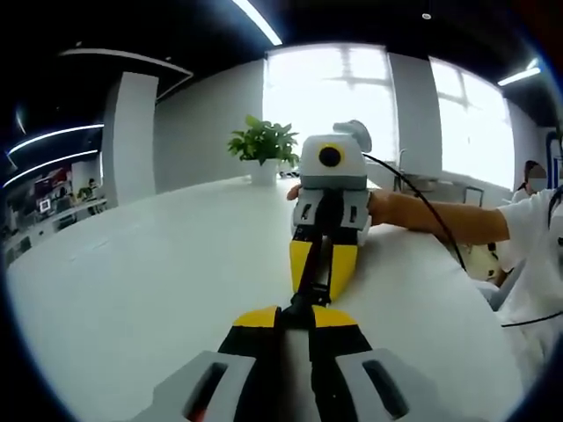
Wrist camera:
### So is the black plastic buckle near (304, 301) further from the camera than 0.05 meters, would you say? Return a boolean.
true

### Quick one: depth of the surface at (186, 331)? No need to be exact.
~0.10 meters

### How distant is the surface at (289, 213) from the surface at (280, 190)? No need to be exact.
~0.33 meters

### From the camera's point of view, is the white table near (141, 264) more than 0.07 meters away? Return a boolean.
true

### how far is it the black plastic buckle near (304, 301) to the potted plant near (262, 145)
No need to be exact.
~0.86 meters

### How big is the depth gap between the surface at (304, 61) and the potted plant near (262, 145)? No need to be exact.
~0.95 meters

